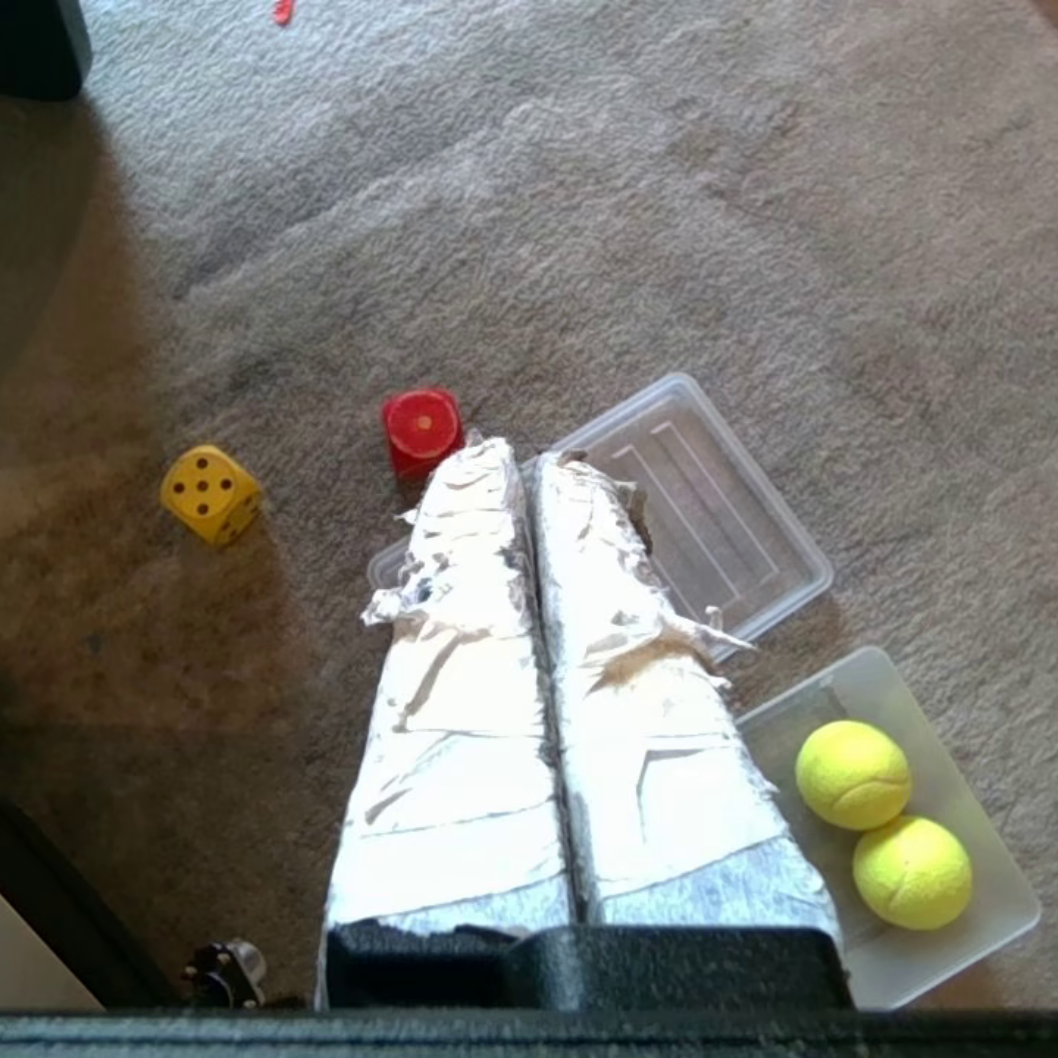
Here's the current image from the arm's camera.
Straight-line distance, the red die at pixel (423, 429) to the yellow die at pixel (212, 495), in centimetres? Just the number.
14.4
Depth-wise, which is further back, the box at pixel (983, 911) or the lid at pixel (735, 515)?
lid
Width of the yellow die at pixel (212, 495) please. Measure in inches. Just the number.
2.5
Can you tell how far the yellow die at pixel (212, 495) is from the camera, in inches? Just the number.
24.2
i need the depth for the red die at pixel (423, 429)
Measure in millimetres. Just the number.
626
